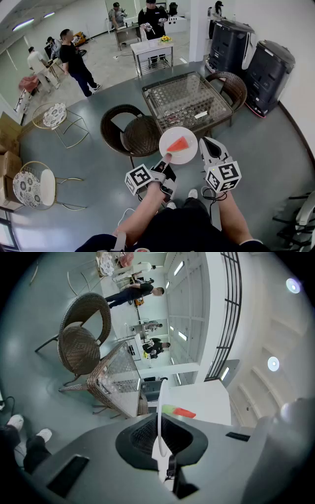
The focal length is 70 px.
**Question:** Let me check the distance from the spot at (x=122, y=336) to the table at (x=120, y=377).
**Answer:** 8.6 ft.

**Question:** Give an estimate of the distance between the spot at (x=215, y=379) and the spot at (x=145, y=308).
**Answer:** 20.5 ft.

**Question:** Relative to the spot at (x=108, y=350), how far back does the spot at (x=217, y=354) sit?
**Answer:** 3.3 ft.

